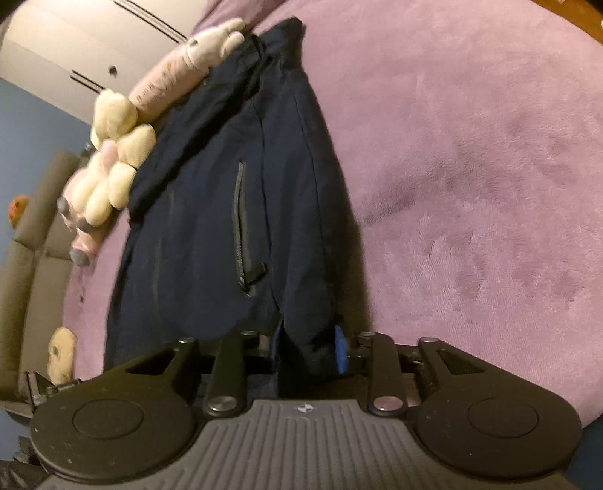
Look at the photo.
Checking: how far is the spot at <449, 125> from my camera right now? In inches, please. 6.2 inches
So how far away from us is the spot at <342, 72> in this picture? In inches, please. 9.9 inches
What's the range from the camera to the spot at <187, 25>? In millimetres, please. 1528 millimetres
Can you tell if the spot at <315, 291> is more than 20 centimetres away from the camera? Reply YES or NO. NO
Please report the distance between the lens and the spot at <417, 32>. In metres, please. 0.198 metres
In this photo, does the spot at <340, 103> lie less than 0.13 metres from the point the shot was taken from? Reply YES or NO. NO
